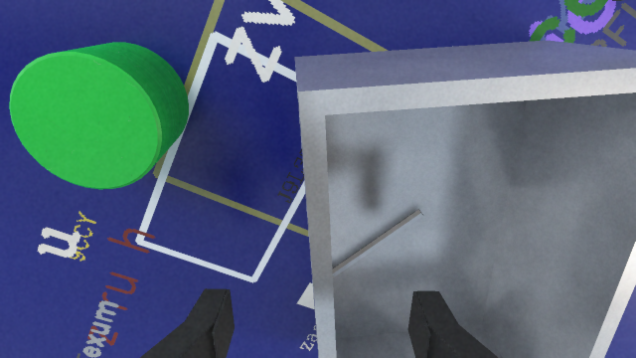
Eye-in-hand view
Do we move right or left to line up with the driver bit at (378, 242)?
Right, as far as I can tell.
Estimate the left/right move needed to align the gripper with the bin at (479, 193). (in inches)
Best guess: 3.0 in right.
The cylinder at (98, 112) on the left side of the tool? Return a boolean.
true
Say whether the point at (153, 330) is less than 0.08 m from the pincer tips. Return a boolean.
false
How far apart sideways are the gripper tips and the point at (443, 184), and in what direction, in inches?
That's 2.3 in right.
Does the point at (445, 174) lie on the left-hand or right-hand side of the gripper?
Looks like right.
